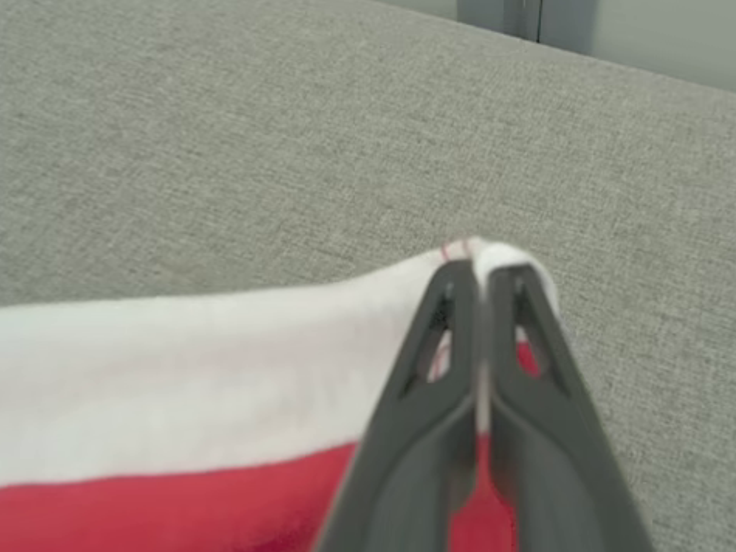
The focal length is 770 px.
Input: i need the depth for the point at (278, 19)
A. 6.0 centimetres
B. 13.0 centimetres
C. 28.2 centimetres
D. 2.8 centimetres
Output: C.
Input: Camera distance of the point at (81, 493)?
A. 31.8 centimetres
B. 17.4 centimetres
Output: B.
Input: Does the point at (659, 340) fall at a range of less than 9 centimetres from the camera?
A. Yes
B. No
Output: B.
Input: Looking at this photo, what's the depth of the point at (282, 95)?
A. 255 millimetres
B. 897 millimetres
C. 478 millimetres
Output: A.
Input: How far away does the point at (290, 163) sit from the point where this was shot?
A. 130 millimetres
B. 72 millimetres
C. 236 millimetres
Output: C.
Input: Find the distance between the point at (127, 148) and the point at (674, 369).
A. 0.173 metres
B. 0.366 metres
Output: A.
